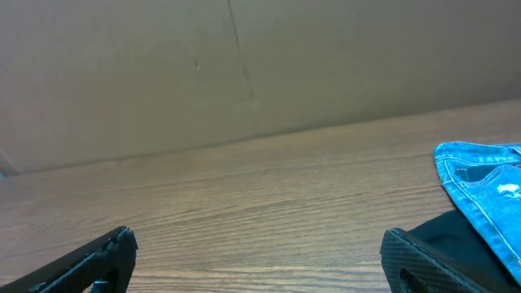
Does the denim lie left or right of the jaws? Use a full sentence.
To bring the tool in line with the denim, nudge it right.

By how much should the gripper move forward to bring its tips level with the denim? No need to be exact. Use a full sentence.
For the fingertips to be even with the denim, the arm must advance 0.25 m.

